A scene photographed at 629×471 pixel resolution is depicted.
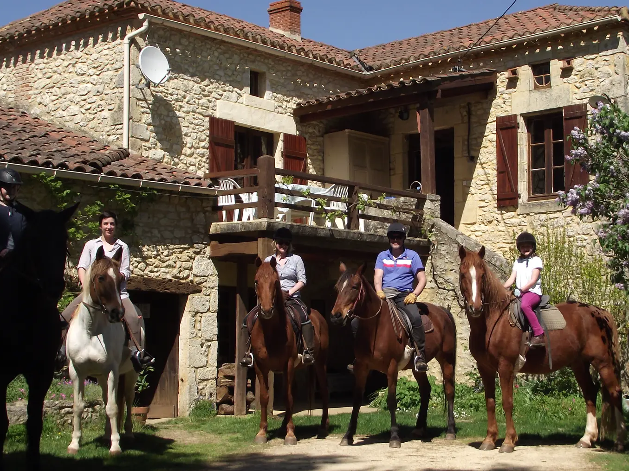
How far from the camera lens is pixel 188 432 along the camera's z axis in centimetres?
1127

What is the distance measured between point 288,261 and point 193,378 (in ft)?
14.9

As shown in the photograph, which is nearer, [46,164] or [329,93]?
[46,164]

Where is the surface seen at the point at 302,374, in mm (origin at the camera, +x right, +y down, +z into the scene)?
(-223, 2587, 15647)

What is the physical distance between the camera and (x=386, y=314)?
30.8ft

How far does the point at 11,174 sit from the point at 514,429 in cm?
545

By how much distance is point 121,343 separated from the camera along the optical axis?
27.9 feet

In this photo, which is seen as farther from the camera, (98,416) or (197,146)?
(197,146)

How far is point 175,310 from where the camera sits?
1403 cm

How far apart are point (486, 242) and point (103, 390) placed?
34.6 ft

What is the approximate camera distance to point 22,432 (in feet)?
29.8

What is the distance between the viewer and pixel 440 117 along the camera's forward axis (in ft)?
60.2

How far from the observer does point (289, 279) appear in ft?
32.9

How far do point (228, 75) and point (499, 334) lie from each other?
9.52 metres

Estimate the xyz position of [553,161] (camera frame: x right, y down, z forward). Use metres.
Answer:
(4.81, -1.49, 16.76)

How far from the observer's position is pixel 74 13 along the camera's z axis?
1544 centimetres

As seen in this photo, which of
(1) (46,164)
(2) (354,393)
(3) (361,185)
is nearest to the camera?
(2) (354,393)

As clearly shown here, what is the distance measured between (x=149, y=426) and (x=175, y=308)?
3055mm

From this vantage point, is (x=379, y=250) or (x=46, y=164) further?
(x=379, y=250)

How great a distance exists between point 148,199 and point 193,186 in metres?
0.73

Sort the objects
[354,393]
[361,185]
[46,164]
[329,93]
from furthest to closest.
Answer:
[329,93] > [361,185] > [46,164] > [354,393]

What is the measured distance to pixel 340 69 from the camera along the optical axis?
60.2 feet

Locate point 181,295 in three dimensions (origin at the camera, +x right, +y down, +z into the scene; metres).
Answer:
(-2.19, 0.98, 13.98)
